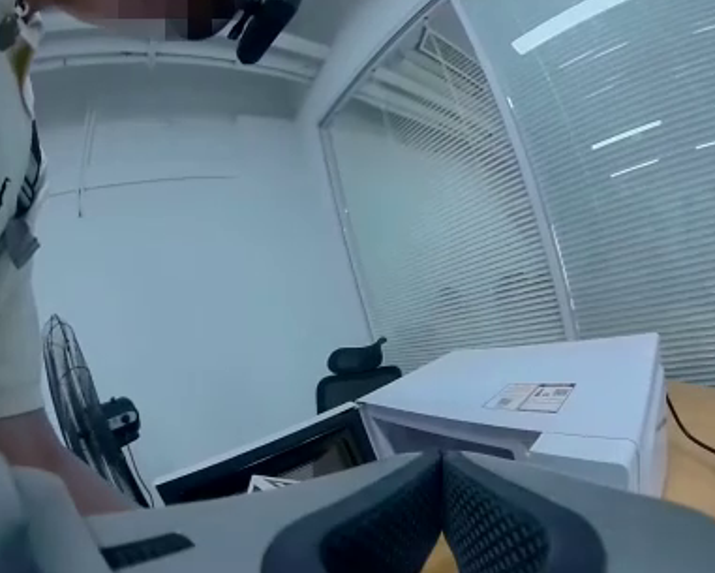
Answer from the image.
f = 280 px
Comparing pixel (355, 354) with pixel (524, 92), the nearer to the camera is pixel (524, 92).
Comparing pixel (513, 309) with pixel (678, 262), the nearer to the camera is pixel (678, 262).
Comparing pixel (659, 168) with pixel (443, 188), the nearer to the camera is pixel (659, 168).
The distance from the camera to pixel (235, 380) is 151.8 centimetres.
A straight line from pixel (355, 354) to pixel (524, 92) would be 137.3 centimetres long.
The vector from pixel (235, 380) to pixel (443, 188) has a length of 143.1 centimetres.
